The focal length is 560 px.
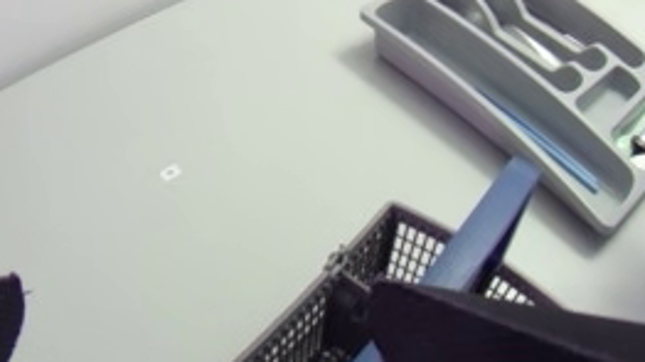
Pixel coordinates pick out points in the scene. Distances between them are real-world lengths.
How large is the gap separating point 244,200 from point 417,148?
0.587ft

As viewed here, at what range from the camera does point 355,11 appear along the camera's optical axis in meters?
0.714

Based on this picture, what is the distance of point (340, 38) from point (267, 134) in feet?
0.613

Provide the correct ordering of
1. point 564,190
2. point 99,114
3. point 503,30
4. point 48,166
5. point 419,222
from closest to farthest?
point 419,222 < point 564,190 < point 48,166 < point 99,114 < point 503,30

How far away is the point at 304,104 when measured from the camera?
23.23 inches

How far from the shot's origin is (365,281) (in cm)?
36.9

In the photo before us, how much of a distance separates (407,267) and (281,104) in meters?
0.267

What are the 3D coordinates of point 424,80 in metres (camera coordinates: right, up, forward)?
(0.114, 0.107, 0.596)

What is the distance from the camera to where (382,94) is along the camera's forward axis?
603 mm

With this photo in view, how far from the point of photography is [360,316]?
13.74 inches

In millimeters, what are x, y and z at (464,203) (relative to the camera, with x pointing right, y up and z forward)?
(133, -21, 511)

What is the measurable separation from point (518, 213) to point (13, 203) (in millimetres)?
462

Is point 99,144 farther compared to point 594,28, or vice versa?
point 594,28

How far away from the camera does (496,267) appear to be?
1.022 ft

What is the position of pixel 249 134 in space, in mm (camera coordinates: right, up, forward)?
(-73, 47, 562)

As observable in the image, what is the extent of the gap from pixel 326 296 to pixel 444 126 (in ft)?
0.971

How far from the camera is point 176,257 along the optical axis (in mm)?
462

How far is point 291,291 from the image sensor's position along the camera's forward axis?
0.446 m

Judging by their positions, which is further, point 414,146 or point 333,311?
point 414,146

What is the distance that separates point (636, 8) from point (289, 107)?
602 mm

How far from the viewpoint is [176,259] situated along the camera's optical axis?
18.13 inches

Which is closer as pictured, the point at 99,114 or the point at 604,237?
the point at 604,237

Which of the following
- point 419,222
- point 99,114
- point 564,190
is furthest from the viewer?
point 99,114
